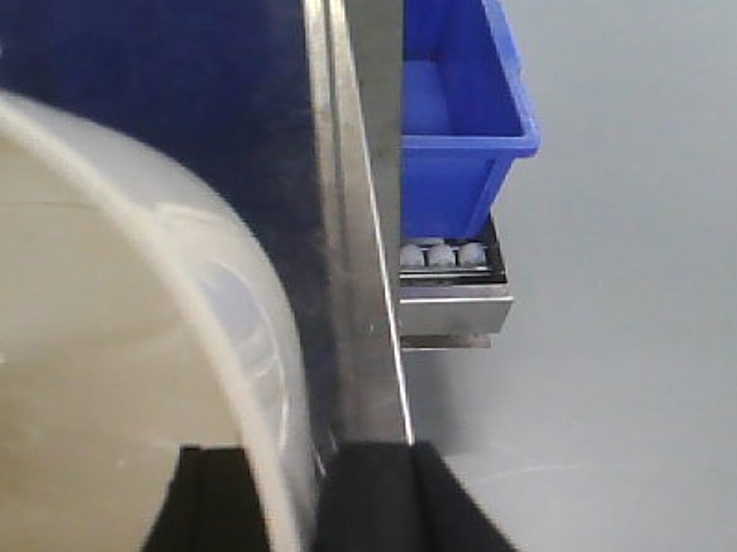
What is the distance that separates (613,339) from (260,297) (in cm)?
116.9

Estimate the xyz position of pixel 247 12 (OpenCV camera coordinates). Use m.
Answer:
(-0.060, -0.132, 0.453)

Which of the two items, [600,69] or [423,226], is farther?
[600,69]

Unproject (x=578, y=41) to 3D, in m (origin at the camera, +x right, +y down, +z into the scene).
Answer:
(0.364, -0.409, 1.626)

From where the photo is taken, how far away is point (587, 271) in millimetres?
1314

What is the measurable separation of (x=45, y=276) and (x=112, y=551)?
0.179 ft

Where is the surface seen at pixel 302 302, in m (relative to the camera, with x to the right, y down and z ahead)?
(-0.025, 0.010, 0.343)

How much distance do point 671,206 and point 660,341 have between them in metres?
0.25

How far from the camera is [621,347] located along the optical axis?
1240 millimetres

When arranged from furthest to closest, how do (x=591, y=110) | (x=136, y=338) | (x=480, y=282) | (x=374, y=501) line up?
(x=591, y=110), (x=480, y=282), (x=136, y=338), (x=374, y=501)

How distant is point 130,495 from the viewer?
0.18 metres

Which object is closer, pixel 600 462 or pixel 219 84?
pixel 219 84

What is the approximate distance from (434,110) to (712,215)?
17.88 inches

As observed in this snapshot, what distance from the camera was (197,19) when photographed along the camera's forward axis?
451 millimetres

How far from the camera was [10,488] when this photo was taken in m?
0.18

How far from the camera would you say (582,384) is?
1204 millimetres

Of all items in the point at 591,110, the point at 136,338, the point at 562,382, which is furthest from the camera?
the point at 591,110

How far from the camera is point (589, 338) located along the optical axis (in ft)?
4.09

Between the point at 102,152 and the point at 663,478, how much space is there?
1.12 meters

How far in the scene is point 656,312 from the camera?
50.15 inches

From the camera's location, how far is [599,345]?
1.24 metres

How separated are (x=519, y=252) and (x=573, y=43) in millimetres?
495

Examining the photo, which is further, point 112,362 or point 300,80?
point 300,80
